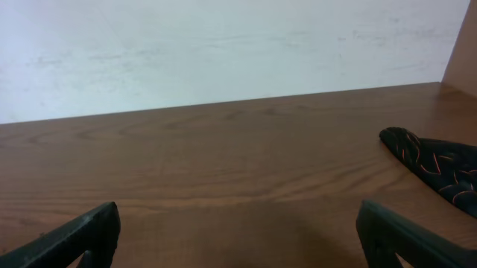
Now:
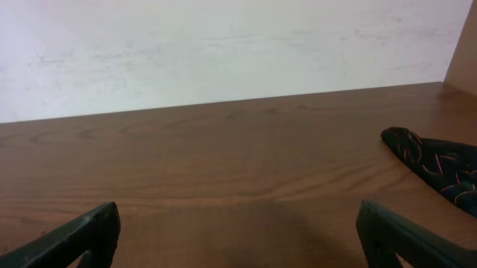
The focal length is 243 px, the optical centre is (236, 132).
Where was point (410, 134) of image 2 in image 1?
[408, 134]
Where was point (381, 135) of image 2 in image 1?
[380, 135]
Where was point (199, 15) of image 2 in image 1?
[198, 16]
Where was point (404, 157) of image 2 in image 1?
[402, 157]
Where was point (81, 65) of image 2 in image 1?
[80, 66]
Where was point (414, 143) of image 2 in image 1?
[412, 143]
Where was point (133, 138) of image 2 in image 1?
[131, 138]
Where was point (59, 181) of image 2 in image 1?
[58, 182]
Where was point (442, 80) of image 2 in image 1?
[440, 80]
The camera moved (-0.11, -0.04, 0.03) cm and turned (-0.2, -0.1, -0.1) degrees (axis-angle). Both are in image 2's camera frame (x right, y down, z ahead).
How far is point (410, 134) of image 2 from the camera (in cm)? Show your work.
In image 1: (408, 134)
Lens distortion: small
Corrected for the turn = (408, 134) rotated by (0.2, 0.1, 0.1) degrees = (409, 133)
Parallax in x = 409 - 410 = -1 px, too small to triangulate
Estimated depth ~ 40.2 cm
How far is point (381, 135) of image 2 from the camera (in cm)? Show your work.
In image 1: (380, 135)
Lens distortion: small
Corrected for the turn = (380, 135) rotated by (0.2, 0.1, 0.1) degrees = (381, 134)
Parallax in y = 134 - 135 = -1 px, too small to triangulate
Estimated depth ~ 42.3 cm
